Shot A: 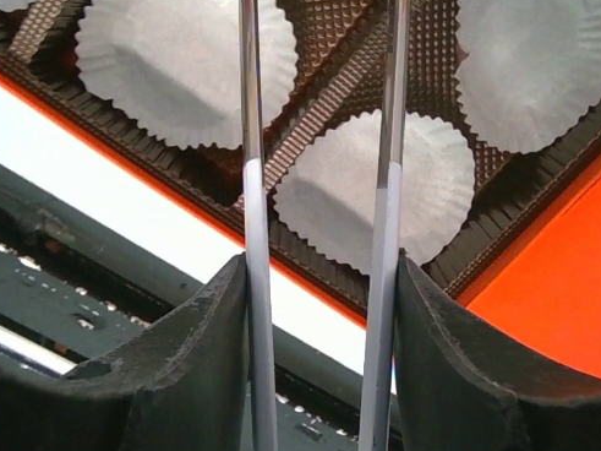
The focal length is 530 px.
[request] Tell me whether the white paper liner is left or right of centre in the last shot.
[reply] right
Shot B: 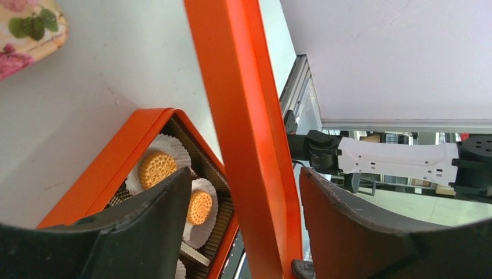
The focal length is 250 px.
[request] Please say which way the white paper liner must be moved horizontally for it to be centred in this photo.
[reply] right
